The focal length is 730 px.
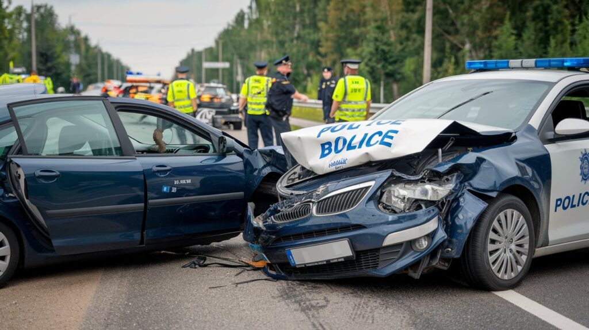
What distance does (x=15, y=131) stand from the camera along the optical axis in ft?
17.5

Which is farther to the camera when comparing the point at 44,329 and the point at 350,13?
the point at 350,13

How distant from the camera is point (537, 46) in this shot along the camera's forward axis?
24.8 meters

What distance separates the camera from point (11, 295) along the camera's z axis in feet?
16.4

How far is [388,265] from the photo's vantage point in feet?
15.3

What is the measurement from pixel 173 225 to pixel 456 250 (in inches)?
89.4

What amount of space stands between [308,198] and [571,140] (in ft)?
6.89

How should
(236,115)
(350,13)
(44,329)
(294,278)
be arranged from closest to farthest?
(44,329), (294,278), (236,115), (350,13)

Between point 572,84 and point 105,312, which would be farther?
point 572,84

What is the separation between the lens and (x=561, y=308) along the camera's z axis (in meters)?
4.59

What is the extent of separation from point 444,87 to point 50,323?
3.87 metres

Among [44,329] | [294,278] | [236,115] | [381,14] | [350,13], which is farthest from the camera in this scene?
[350,13]

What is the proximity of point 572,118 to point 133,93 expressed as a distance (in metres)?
19.6

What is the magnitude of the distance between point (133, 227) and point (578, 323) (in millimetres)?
3174

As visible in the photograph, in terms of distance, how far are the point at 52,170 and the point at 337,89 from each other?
760 centimetres

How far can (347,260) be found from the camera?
15.8 feet

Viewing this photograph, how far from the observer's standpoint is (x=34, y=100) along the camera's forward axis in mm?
5480

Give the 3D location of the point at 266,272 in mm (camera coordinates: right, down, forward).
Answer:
(-207, 802, 5438)

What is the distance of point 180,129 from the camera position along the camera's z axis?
21.0ft

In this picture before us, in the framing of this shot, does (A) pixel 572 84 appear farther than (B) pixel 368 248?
Yes

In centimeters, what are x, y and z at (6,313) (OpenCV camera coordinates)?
(-180, 92, 457)

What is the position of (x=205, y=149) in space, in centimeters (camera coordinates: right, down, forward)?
(-79, -14, 642)

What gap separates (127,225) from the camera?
549 cm
